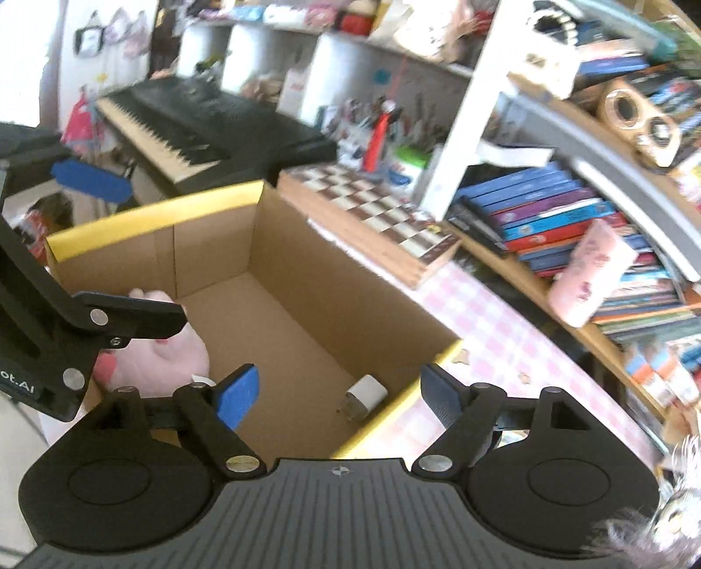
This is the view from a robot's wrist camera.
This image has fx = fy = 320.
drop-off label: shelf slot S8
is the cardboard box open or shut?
open at the top
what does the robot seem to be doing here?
it seems to be putting items into a cardboard box or taking them out.
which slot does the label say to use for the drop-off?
shelf slot S8
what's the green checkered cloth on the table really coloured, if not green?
pink
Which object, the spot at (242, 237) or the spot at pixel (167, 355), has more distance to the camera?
The spot at (242, 237).
